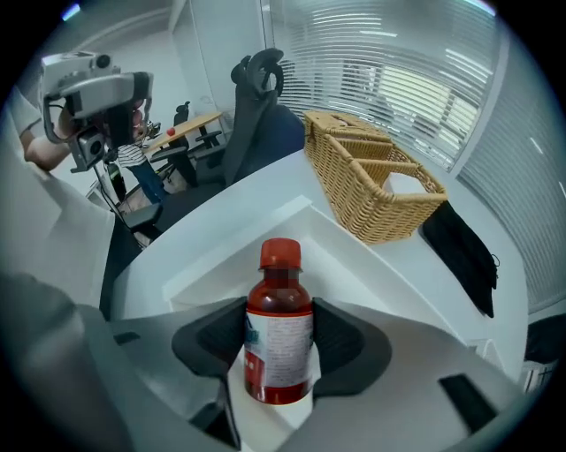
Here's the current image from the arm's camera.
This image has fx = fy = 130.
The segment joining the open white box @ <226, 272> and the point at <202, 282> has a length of 2.3 cm.
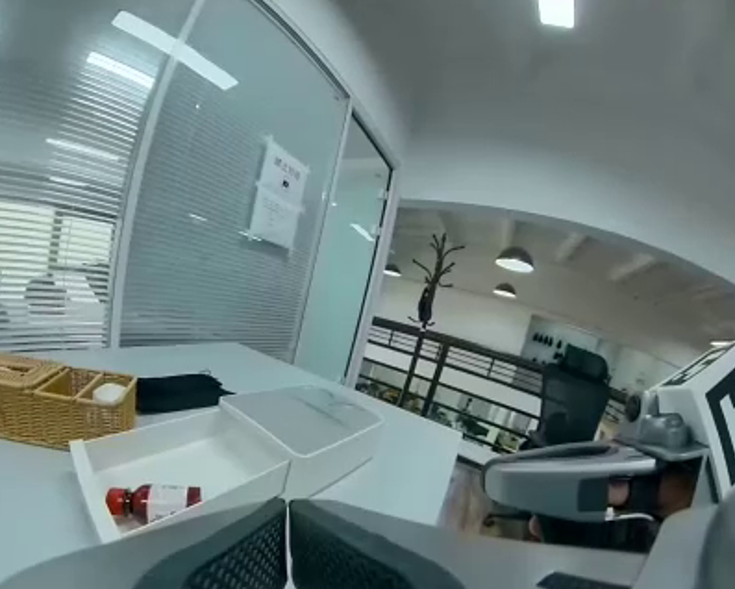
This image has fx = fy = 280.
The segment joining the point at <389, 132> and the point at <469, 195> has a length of 82.6 cm.
